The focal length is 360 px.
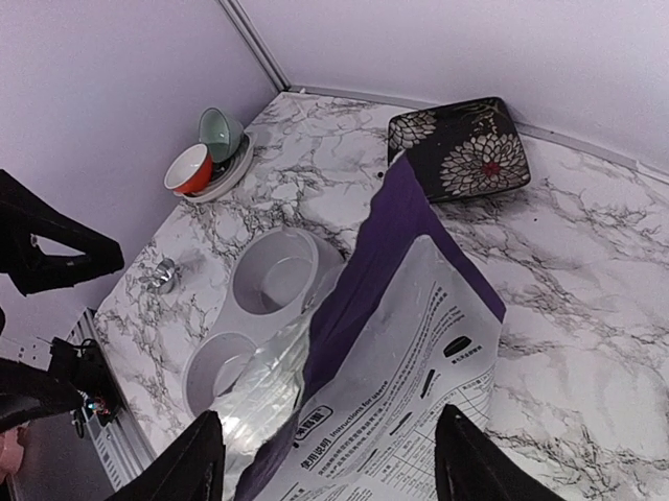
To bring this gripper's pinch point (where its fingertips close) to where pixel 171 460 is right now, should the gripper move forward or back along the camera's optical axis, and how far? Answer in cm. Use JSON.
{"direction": "back", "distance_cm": 3.1}

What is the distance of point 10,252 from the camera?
0.127 m

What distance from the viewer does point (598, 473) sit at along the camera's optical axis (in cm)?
22.5

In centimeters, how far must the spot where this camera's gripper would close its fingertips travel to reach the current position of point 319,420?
6.2

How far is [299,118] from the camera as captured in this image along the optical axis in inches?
28.37

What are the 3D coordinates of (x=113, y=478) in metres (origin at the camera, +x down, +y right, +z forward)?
(0.385, -0.353, 0.441)

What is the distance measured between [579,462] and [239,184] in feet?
2.256

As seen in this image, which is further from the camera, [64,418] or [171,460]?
[64,418]

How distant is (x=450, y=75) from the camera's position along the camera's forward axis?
519 mm

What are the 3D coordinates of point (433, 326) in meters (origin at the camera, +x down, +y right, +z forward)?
(0.039, 0.054, 0.172)

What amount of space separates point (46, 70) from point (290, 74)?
564mm

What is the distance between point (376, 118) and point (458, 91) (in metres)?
0.155

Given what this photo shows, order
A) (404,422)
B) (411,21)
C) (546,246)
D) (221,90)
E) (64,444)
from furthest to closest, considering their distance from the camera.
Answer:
(221,90), (64,444), (411,21), (546,246), (404,422)

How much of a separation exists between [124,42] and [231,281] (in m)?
0.546

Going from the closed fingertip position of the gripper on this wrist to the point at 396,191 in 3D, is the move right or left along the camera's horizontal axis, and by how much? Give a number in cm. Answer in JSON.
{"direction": "right", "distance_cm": 2.5}

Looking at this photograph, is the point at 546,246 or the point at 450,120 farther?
the point at 450,120

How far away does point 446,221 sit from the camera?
0.446 m

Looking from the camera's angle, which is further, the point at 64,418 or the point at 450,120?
the point at 64,418

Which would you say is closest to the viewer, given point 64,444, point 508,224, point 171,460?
point 171,460

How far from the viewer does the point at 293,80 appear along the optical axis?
83.5 centimetres

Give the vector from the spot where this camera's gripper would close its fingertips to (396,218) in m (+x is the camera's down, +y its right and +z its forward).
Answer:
(-0.063, 0.026, 0.040)

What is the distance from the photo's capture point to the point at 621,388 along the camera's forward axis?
254 mm

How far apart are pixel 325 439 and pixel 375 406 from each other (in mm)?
29

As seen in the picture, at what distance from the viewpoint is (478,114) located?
1.642 feet

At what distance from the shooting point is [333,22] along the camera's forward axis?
57.5 cm

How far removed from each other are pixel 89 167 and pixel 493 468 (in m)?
0.784

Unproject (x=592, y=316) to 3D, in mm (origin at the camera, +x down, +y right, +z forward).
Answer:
(74, 283, 306)
